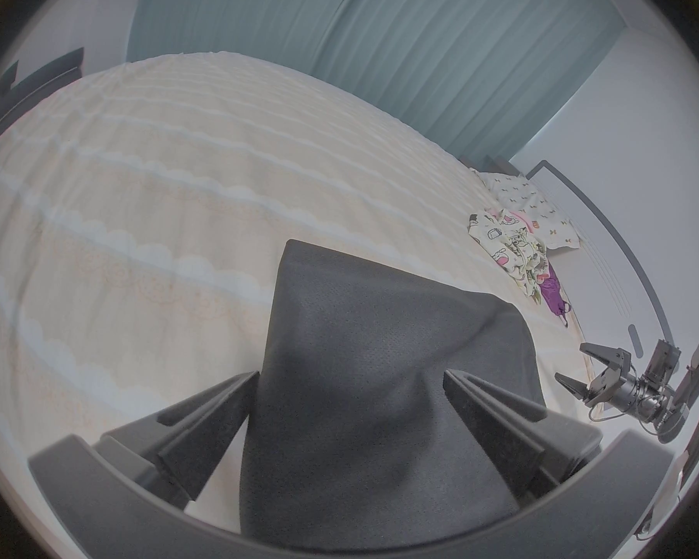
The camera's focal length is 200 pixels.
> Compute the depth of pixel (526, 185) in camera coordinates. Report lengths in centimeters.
Seen from the camera, pixel (526, 185) lies at a depth of 96.0 cm.
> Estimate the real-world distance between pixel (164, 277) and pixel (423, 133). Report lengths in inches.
The 3D distance between pixel (164, 277) and pixel (423, 133) comes to 66.8 in.
